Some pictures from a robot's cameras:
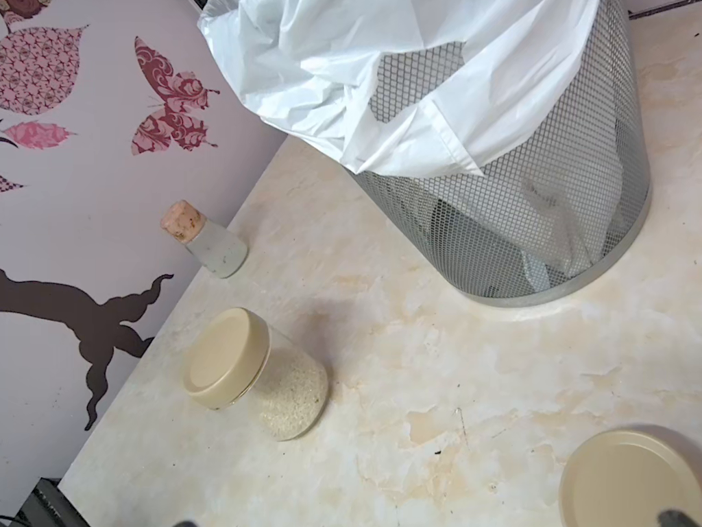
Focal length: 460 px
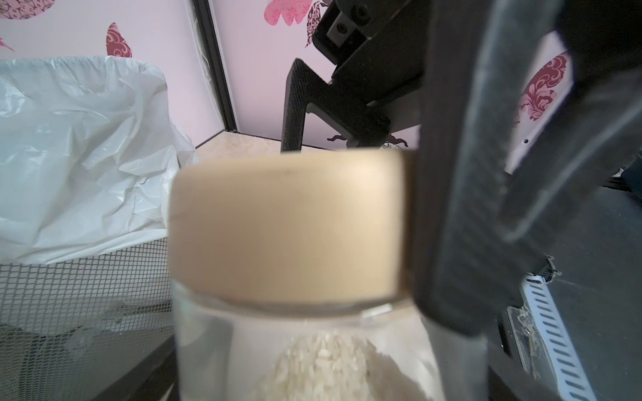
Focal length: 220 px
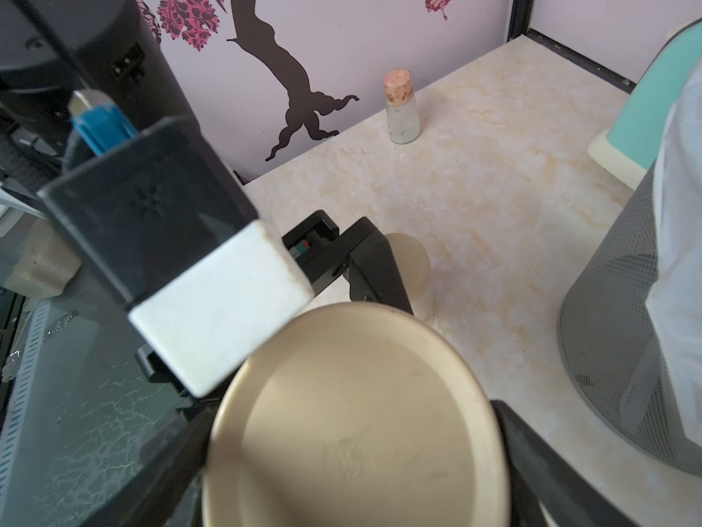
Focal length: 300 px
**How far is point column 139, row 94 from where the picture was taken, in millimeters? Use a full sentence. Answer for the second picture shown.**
By my estimate, point column 139, row 94 is 150 millimetres from the camera.

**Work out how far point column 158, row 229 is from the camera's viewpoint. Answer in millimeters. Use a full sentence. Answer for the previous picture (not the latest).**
The camera is separated from point column 158, row 229 by 159 millimetres.

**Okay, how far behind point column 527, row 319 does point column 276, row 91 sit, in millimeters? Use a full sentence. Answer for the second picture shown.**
Measured from the camera, point column 276, row 91 sits behind point column 527, row 319 by 406 millimetres.

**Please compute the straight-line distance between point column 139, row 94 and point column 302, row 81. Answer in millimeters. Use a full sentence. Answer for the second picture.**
A string stretched from point column 139, row 94 to point column 302, row 81 would measure 121 millimetres.

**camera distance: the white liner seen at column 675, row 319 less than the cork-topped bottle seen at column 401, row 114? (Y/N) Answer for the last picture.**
Y

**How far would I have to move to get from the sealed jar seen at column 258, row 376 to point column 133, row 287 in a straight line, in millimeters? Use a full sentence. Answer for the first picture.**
The Euclidean distance from the sealed jar seen at column 258, row 376 to point column 133, row 287 measures 504 millimetres.

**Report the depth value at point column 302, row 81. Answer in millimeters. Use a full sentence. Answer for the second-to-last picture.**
Along the camera's viewing axis, point column 302, row 81 is 109 millimetres out.

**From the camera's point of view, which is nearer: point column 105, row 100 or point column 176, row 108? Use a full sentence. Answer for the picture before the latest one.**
Of point column 105, row 100 and point column 176, row 108, nearest the camera position is point column 105, row 100.

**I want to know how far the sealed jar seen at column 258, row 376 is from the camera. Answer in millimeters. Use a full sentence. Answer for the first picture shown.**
The distance from the camera to the sealed jar seen at column 258, row 376 is 410 millimetres.

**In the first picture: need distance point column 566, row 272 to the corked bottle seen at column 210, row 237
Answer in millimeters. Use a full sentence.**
distance from point column 566, row 272 to the corked bottle seen at column 210, row 237 is roughly 532 millimetres

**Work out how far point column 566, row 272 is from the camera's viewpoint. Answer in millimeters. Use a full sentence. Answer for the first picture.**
The estimated depth of point column 566, row 272 from the camera is 345 millimetres.

